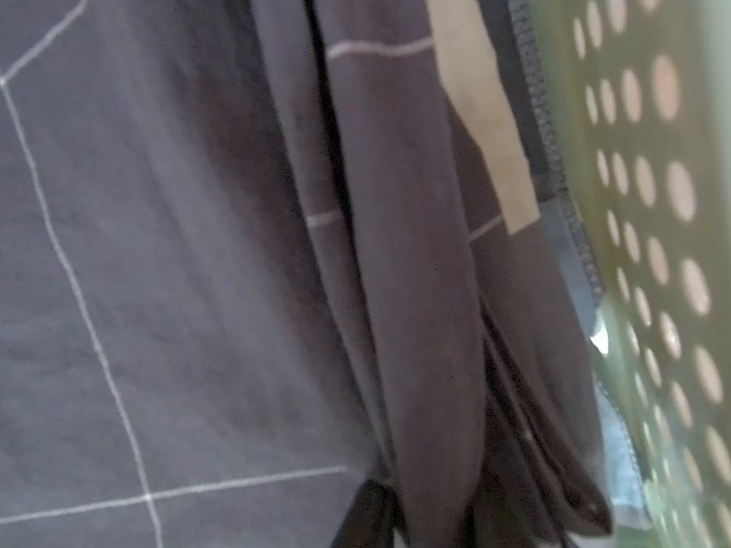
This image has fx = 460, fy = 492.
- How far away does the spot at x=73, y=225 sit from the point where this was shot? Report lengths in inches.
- About 4.2 inches.
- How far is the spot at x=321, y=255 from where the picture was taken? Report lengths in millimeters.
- 90 millimeters.
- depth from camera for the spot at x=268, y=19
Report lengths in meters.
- It's about 0.081 meters away.
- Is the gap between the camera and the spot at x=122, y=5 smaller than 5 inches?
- Yep.
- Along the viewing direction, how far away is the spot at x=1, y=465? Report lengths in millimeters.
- About 127 millimeters from the camera.
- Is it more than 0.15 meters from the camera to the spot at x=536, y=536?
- Nope.
